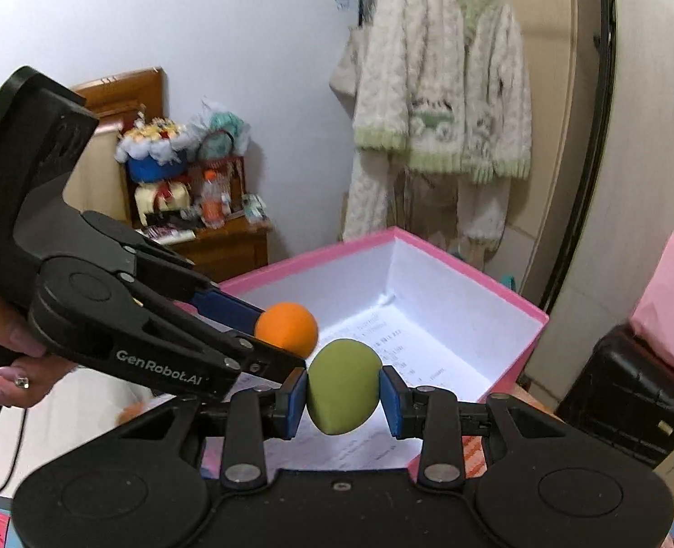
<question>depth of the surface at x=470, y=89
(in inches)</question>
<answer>30 in</answer>
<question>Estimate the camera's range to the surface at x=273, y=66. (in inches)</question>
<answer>43 in</answer>
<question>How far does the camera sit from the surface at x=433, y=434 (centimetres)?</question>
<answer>7 cm</answer>
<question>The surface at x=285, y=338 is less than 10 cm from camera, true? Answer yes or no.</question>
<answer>No</answer>
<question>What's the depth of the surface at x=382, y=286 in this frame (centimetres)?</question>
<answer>42 cm</answer>
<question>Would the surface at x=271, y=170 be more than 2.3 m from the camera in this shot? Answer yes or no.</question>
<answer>No</answer>
